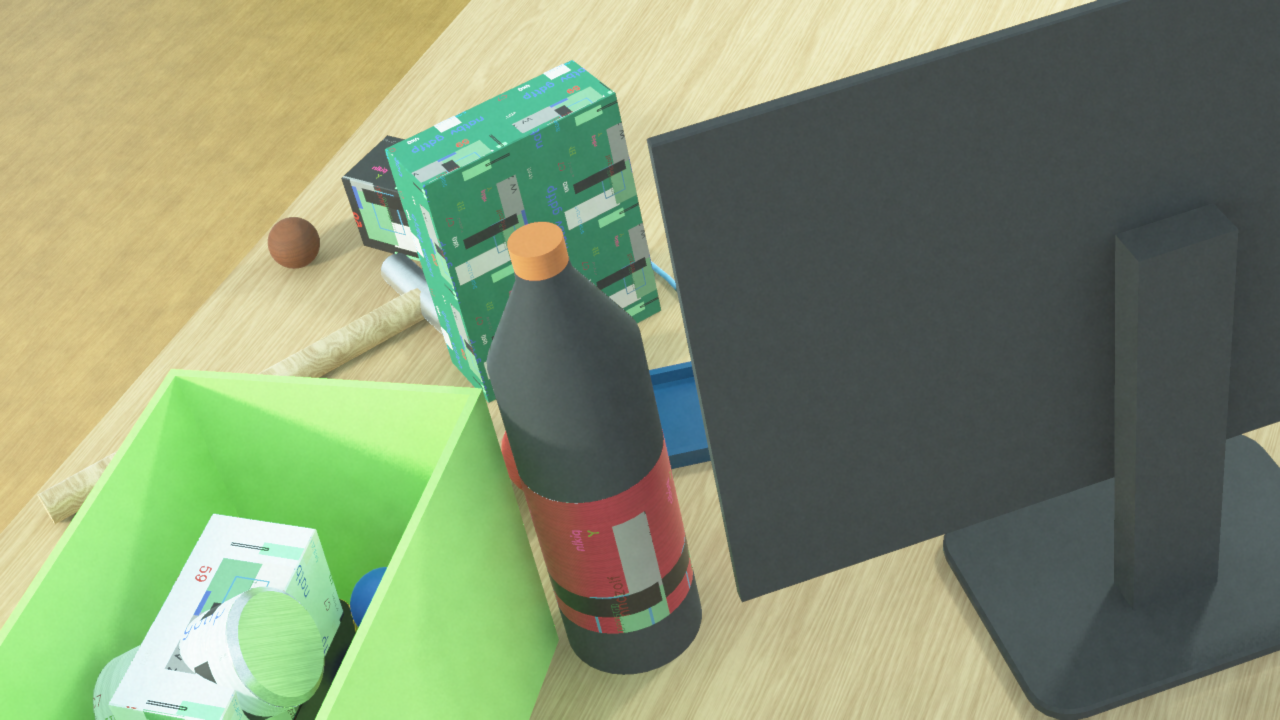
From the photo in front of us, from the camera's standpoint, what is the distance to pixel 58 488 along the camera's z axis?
4.327 ft

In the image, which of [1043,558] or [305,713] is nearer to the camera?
[305,713]

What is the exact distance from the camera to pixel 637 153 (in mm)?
1557

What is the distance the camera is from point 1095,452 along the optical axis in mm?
1037

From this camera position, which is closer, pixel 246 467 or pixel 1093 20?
pixel 1093 20

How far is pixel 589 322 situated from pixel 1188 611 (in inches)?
16.02

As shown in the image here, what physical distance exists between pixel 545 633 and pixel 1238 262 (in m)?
0.470

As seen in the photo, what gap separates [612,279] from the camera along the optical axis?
4.431ft

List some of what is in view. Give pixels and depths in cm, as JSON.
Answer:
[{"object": "box", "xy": [512, 184], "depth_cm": 125.6}, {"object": "bottle", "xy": [592, 461], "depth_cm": 101.3}]

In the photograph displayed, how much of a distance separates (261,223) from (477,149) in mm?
1892

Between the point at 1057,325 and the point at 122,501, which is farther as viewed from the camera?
the point at 122,501

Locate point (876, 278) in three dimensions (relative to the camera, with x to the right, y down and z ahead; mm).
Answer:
(118, -41, 911)

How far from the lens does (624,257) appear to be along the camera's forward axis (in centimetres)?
134.6

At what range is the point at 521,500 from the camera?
1266 millimetres

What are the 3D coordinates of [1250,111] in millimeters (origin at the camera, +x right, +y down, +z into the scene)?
(306, -124, 913)

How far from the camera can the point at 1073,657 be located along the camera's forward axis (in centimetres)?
107.5

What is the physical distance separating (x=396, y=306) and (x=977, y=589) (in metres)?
0.524

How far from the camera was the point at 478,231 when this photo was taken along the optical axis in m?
1.261
